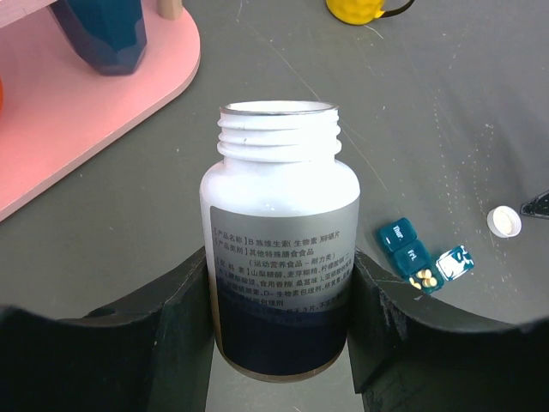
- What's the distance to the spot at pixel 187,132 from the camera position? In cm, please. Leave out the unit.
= 39.5
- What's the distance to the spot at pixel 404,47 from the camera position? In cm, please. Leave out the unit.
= 49.6
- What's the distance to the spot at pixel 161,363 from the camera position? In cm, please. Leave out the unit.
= 7.1
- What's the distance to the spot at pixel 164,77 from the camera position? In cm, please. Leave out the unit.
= 38.2
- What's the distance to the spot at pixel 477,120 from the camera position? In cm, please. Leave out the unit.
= 47.8
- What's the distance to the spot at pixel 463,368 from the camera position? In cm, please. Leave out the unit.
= 5.4
